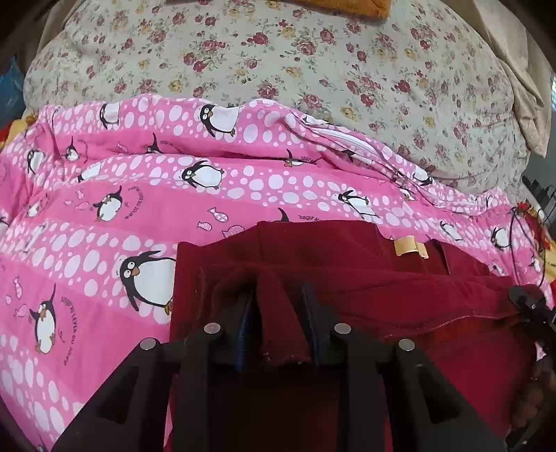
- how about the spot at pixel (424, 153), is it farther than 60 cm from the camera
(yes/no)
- no
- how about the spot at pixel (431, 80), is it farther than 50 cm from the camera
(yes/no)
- no
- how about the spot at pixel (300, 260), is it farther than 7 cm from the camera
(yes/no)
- yes
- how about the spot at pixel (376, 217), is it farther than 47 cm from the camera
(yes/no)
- no
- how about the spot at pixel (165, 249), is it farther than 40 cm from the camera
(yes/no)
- no
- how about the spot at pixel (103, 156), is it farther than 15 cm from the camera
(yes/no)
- yes
